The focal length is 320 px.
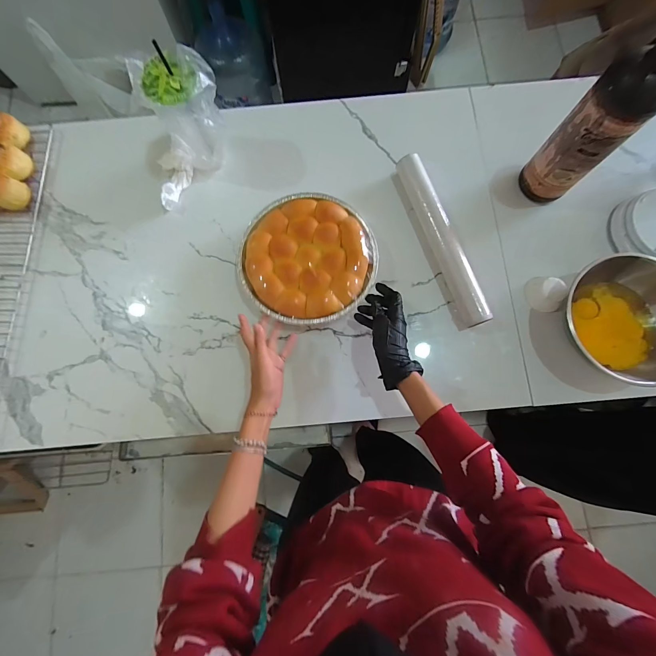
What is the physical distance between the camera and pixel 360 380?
52.0 centimetres

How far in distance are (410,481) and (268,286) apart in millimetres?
835

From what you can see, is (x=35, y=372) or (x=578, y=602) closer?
(x=578, y=602)

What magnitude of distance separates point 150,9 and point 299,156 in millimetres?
1144

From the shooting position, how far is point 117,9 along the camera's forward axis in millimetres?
1134

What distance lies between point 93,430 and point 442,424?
0.527 meters

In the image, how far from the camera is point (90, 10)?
44.75 inches

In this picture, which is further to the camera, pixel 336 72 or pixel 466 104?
pixel 336 72

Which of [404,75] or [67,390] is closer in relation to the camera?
[67,390]

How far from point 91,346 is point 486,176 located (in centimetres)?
74.1

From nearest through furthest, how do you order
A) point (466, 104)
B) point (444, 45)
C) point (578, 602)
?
point (578, 602)
point (466, 104)
point (444, 45)

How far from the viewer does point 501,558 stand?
11.32 inches

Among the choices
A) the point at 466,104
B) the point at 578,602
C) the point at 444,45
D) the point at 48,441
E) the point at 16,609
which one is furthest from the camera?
the point at 444,45

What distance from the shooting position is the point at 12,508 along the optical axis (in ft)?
3.908

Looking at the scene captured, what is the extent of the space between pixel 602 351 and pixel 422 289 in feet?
0.990

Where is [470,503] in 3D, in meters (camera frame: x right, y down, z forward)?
(0.154, 0.189, 0.346)

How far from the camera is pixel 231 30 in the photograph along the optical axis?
1.154 metres

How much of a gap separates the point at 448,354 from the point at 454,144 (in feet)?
1.279

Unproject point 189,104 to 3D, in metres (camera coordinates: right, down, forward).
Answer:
(-0.195, -0.316, 0.451)

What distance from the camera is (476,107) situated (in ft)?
1.983

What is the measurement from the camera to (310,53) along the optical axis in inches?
47.39

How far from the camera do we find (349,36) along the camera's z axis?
1160 millimetres

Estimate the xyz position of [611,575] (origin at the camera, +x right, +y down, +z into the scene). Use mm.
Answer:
(203, 177, 230)
